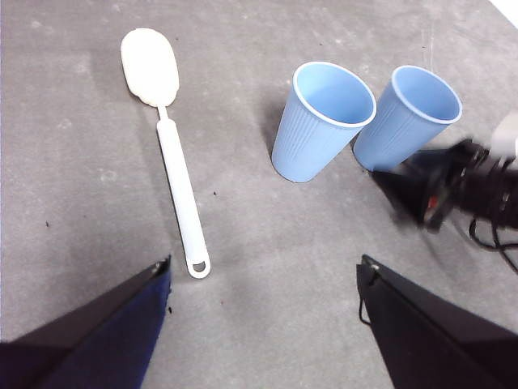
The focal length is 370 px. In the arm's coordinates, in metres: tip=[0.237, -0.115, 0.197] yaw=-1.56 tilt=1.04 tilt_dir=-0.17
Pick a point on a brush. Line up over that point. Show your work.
Brush: pixel (174, 173)
Where the gripper would land: (193, 378)
Gap right in the image ≈ -0.042 m
Gap up in the image ≈ 0.167 m
Image right, in the arm's axes = (cos(yaw), sin(yaw)) = (cos(-1.56), sin(-1.56)) = (0.011, -1.000)
Image up, in the arm's axes = (-sin(yaw), cos(yaw)) = (1.000, 0.011)
Move = gap right × image right + gap up × image up = -0.042 × (0.011, -1.000) + 0.167 × (1.000, 0.011) = (0.167, 0.044) m
New position = tip + move = (0.237, -0.115) + (0.167, 0.044) = (0.404, -0.071) m
Distance to move = √(0.167² + 0.044²) = 0.173 m
Already lined up (within 0.02 m)? 0.173 ≥ 0.02, so no
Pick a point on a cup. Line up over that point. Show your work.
Cup: pixel (406, 117)
Where the gripper would land: (193, 378)
Gap right in the image ≈ 0.171 m
Gap up in the image ≈ 0.226 m
Image right, in the arm's axes = (cos(yaw), sin(yaw)) = (cos(-1.56), sin(-1.56)) = (0.011, -1.000)
Image up, in the arm's axes = (-sin(yaw), cos(yaw)) = (1.000, 0.011)
Move = gap right × image right + gap up × image up = 0.171 × (0.011, -1.000) + 0.226 × (1.000, 0.011) = (0.228, -0.169) m
New position = tip + move = (0.237, -0.115) + (0.228, -0.169) = (0.465, -0.284) m
Distance to move = √(0.228² + (-0.169)²) = 0.284 m
Already lined up (within 0.02 m)? 0.284 ≥ 0.02, so no
